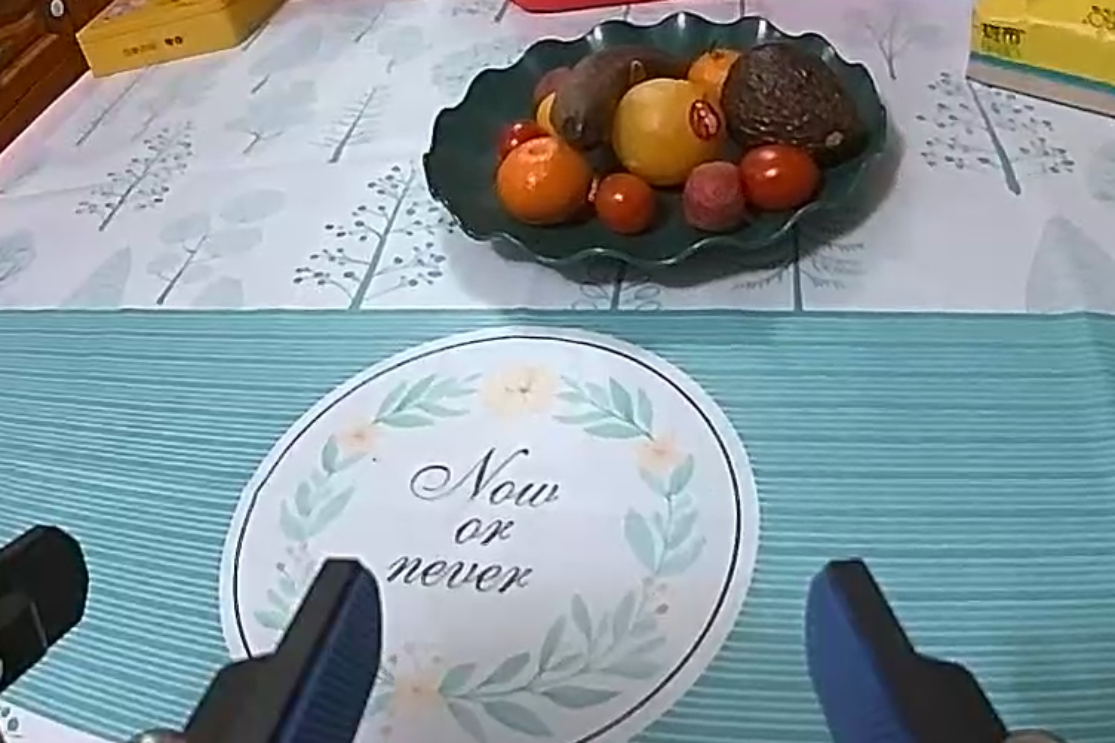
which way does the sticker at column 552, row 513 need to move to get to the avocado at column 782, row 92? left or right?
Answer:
right
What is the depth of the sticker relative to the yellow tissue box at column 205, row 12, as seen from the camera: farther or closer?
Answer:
closer
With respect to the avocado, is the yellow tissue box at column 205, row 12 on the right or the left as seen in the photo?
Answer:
left
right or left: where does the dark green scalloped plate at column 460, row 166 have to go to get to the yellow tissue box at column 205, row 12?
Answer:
left
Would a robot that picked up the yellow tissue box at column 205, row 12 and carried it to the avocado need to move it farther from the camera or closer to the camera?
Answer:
closer
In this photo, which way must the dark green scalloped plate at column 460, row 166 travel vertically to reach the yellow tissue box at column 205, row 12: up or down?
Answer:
up
